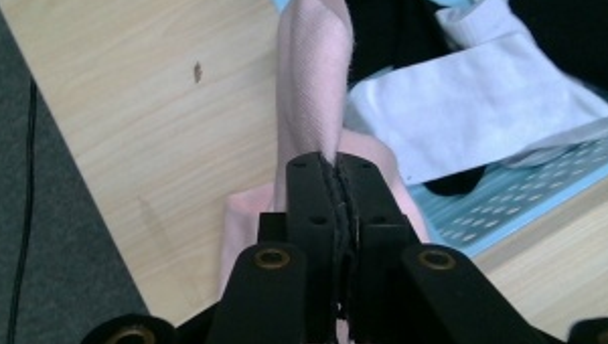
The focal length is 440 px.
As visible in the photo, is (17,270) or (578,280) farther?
(17,270)

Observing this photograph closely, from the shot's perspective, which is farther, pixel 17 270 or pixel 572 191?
pixel 17 270

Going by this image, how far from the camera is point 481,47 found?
300 mm

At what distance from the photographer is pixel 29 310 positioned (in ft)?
3.016

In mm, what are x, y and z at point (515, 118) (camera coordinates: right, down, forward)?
(145, -37, 305)

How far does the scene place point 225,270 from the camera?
0.315 meters

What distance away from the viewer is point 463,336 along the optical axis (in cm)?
5.7

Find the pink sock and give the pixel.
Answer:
[313,55]

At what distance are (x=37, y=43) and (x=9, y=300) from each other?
0.820m

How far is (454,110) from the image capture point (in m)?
0.311

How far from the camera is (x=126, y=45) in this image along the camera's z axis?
33.3 cm

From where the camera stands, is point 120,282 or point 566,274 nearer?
point 566,274

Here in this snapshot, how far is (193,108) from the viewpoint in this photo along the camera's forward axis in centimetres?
32.8

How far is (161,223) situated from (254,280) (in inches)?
10.60

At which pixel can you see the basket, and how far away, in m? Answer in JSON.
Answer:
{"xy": [517, 203], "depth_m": 0.264}

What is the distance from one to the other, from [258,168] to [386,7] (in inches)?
6.04

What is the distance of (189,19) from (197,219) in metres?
0.154

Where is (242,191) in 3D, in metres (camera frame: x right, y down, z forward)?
(-0.046, 0.014, 0.322)

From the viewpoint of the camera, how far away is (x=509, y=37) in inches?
11.49
